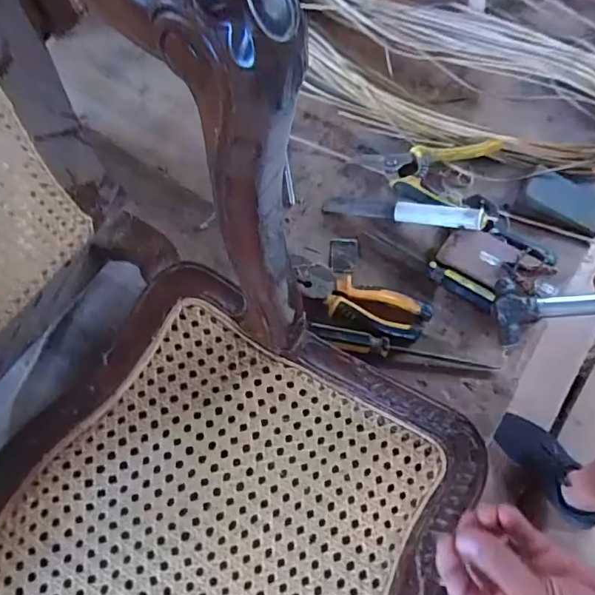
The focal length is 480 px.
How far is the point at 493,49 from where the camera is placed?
652 millimetres

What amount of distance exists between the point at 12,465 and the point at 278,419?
24.4cm

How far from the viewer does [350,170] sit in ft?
2.01

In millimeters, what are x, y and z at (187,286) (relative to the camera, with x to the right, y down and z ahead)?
(-114, -12, 501)

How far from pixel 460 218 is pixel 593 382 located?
856 millimetres

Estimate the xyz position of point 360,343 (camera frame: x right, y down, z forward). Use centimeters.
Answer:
(6.7, 4.8, 50.7)

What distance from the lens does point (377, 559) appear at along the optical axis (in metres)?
0.41

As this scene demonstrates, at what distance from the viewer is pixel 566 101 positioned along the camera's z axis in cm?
62.8

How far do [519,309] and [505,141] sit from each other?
0.27 meters

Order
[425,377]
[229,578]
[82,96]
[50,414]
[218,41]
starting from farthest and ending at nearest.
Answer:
[82,96]
[425,377]
[50,414]
[229,578]
[218,41]

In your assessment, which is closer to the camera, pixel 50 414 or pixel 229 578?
pixel 229 578

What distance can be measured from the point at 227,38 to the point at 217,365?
0.33 meters

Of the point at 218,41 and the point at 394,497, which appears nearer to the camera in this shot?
the point at 218,41

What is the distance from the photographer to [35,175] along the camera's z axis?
428mm

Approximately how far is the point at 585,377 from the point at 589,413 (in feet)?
0.32

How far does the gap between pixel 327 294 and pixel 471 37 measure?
16.80 inches

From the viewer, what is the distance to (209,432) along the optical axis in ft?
1.49

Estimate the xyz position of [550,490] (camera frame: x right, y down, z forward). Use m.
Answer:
(0.542, 0.412, 1.032)

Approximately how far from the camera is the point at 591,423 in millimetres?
1093

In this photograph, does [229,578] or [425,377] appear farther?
[425,377]

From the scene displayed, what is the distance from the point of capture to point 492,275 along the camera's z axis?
0.52 meters

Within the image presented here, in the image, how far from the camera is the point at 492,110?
628 mm

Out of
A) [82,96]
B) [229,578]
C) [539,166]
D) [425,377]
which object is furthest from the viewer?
[82,96]
